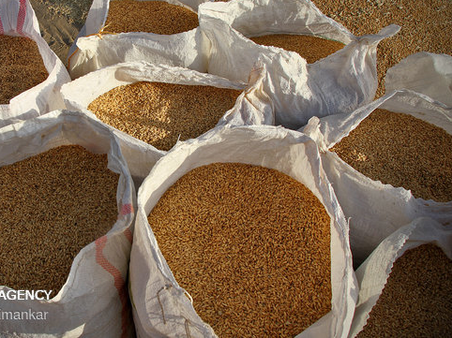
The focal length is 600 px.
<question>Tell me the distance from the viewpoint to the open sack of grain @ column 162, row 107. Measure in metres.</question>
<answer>1.55 metres</answer>
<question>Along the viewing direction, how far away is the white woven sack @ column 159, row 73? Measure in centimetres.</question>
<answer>156 centimetres</answer>
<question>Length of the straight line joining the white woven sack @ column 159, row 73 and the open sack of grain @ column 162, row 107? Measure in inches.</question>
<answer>3 inches</answer>
